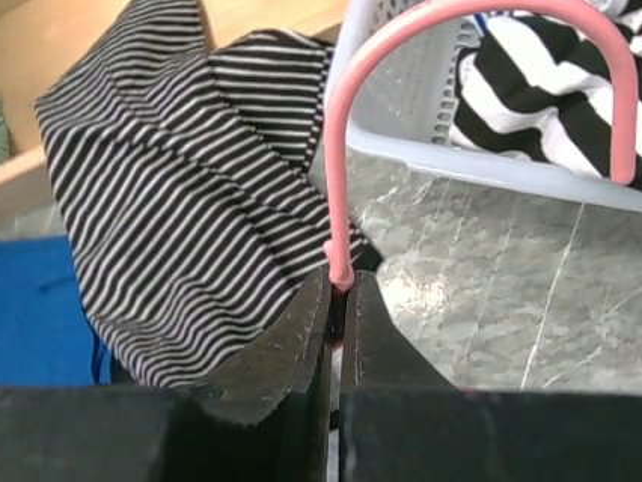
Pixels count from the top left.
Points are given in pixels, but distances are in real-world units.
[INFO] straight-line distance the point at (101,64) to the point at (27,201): 0.152 m
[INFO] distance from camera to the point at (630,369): 0.365 m
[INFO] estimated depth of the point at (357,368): 0.087 m
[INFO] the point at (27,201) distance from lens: 0.541 m
